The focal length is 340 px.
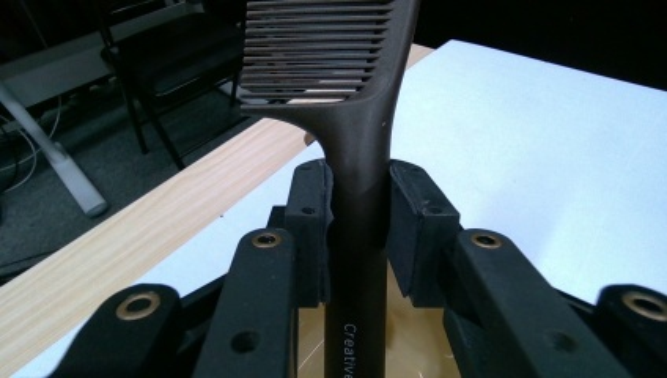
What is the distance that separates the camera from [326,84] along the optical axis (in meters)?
0.099

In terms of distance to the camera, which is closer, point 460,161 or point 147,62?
point 460,161

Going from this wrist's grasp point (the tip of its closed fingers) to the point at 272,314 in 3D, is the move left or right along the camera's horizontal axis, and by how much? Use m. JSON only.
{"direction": "left", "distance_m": 0.020}

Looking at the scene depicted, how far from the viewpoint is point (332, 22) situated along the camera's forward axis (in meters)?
0.097

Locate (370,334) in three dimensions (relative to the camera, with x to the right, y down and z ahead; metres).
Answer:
(0.011, 0.044, 0.104)

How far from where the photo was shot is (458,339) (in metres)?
0.072

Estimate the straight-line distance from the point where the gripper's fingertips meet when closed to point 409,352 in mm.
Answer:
122

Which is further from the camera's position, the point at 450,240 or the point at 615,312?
the point at 450,240

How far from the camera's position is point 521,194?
27.5 cm

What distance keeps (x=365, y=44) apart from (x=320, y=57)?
0.53 inches

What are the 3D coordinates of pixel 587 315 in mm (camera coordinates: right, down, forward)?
(49, 24, 65)

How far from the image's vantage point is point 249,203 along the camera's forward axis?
28.2 centimetres

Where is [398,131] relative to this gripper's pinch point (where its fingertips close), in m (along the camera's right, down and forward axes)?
(0.054, -0.059, 0.226)

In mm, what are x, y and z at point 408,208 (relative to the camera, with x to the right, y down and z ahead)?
(19, 5, 85)

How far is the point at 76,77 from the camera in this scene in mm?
1252

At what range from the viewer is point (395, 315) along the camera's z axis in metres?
0.199

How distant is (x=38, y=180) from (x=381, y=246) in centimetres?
163.8

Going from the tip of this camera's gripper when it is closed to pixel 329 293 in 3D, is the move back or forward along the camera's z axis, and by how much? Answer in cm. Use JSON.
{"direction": "back", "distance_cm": 1.8}

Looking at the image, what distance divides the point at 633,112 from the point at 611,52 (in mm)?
691

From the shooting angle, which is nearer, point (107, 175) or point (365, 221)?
point (365, 221)

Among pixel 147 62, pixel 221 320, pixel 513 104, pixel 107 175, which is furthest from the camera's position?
pixel 107 175

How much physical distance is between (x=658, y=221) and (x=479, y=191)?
126 millimetres

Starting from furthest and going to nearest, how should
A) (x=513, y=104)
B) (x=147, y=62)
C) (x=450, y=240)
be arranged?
(x=147, y=62)
(x=513, y=104)
(x=450, y=240)

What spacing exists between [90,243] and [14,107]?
121.6 centimetres

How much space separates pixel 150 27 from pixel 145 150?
45.3cm

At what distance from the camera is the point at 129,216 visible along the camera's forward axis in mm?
309

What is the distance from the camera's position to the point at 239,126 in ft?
4.687
